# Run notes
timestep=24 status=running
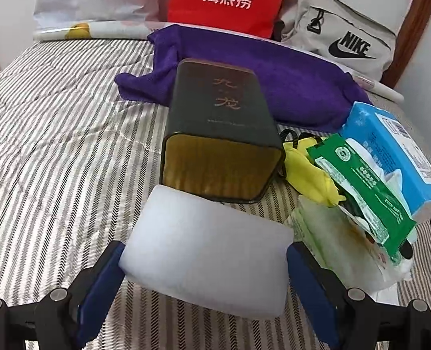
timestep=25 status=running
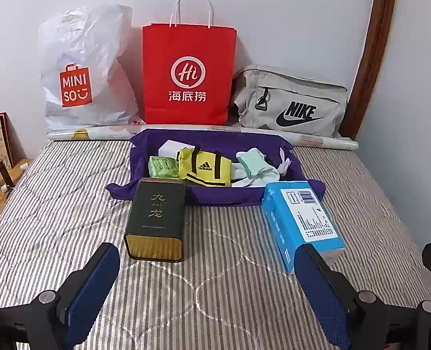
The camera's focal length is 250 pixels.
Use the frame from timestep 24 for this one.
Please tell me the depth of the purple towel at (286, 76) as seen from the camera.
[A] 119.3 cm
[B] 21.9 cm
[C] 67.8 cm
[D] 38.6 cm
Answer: [D]
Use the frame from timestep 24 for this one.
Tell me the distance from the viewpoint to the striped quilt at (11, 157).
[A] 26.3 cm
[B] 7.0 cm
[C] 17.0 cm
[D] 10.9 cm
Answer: [C]
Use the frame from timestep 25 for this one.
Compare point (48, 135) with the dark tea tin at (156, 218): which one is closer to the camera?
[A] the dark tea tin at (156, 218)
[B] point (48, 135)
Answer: [A]
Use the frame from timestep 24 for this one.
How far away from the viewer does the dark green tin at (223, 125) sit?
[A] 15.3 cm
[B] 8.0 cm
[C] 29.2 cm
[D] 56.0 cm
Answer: [A]
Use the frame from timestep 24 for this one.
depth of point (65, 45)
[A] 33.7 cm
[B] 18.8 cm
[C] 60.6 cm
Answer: [A]
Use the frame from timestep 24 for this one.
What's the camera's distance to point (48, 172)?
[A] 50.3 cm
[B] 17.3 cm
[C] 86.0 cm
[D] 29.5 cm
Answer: [B]
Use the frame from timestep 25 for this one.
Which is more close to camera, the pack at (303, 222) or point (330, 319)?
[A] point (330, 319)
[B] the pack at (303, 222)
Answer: [A]
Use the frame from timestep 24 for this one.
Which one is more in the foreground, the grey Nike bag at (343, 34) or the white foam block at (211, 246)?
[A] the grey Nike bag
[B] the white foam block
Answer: [B]
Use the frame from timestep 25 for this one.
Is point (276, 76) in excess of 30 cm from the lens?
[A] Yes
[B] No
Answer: [A]
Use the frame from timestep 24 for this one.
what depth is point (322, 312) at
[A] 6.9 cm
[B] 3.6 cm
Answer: [A]
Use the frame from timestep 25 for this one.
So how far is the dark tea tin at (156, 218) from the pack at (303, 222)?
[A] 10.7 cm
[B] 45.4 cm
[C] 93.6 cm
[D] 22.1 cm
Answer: [D]
